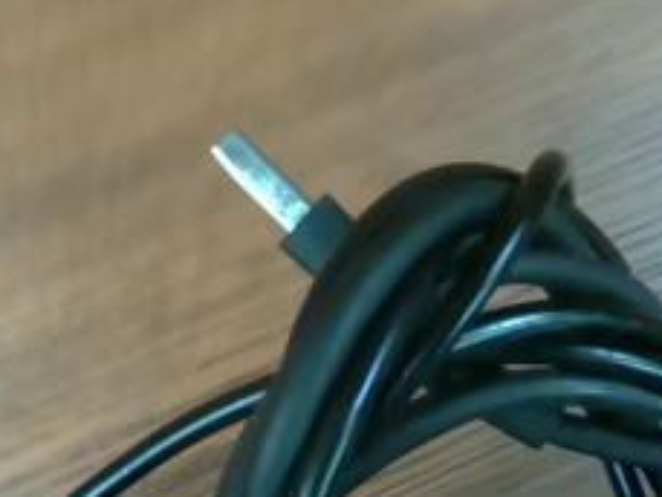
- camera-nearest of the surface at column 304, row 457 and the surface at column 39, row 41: The surface at column 304, row 457
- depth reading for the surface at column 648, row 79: 200mm
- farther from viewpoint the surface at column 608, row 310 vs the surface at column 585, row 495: The surface at column 585, row 495
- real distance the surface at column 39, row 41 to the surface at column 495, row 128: 91mm
